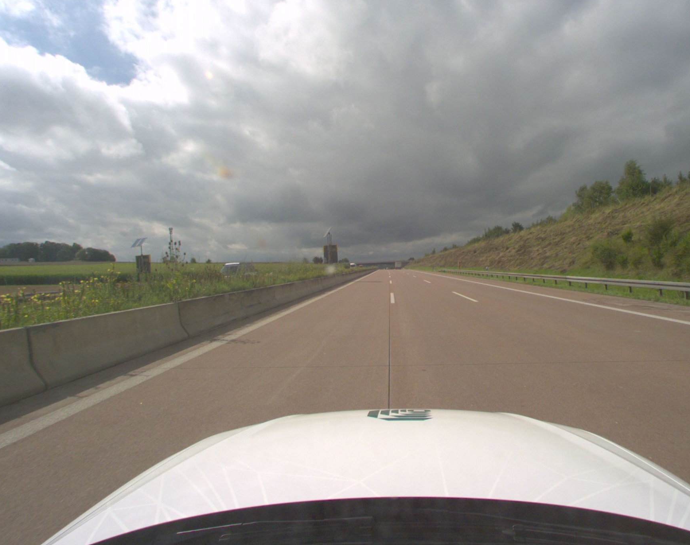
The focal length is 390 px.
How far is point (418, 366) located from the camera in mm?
5685

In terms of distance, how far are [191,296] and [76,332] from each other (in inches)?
149

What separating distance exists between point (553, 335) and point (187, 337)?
7.80 meters

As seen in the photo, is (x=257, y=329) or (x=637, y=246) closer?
(x=257, y=329)

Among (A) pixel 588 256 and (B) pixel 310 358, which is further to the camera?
(A) pixel 588 256

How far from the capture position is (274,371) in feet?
19.1

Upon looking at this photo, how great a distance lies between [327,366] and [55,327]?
151 inches

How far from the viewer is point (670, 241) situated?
20168mm

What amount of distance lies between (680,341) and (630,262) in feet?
63.2

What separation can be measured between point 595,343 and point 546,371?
2495 mm

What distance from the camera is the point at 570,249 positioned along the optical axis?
3590 cm

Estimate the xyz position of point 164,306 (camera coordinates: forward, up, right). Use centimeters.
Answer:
(857, -68, -366)

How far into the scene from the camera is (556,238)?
44.6m

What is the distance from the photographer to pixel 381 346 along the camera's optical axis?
7168 mm

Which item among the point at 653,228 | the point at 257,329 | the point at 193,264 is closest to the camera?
the point at 257,329

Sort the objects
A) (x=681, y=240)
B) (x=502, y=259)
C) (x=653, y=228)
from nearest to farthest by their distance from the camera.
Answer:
(x=681, y=240)
(x=653, y=228)
(x=502, y=259)

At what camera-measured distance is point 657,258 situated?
776 inches

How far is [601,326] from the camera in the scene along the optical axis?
8.45 metres

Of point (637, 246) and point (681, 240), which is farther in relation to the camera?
point (637, 246)

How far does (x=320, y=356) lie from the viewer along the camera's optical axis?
22.0 feet

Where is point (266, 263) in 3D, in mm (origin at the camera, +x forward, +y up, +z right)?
(21252, 490, -4028)

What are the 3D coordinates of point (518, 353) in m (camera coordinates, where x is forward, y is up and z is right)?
(6.21, -1.35, 2.94)

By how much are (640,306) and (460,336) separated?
867 centimetres
